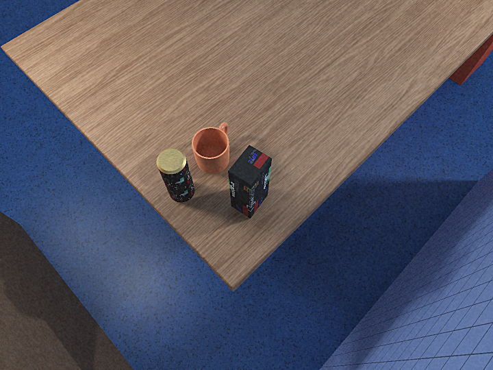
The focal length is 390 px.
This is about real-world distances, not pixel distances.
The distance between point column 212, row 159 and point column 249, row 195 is 5.0 inches.
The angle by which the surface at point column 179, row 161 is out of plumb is 89°.
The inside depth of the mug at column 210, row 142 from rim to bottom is 2.6 inches.
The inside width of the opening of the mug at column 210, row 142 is 2.7 inches.
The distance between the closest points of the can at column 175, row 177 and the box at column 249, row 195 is 3.2 inches.
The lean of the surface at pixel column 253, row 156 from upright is 90°.
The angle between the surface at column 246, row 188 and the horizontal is 90°.
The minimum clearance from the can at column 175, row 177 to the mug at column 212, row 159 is 1.3 inches.
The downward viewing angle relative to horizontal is 64°.
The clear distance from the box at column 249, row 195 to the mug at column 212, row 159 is 2.3 inches.
